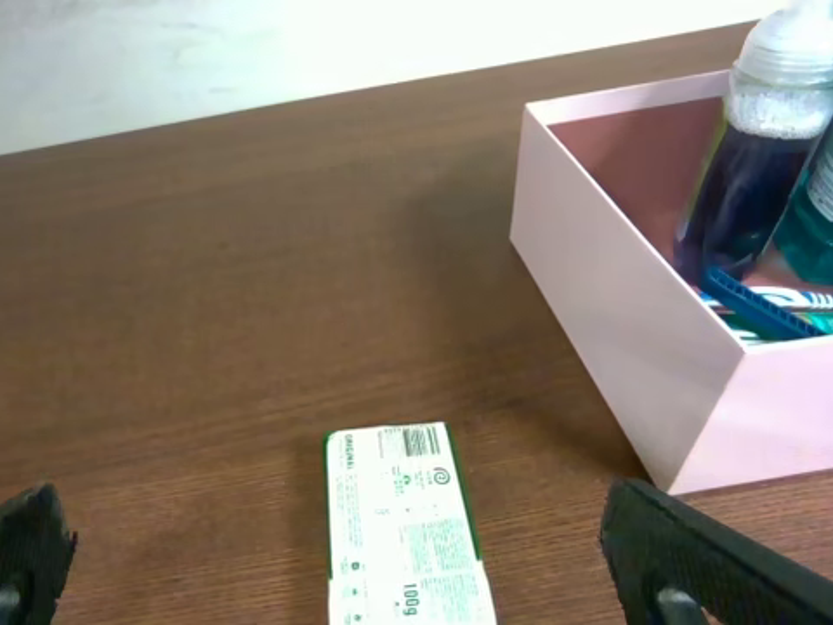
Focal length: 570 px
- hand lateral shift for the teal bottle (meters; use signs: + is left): -0.251
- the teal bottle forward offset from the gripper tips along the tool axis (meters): 0.205
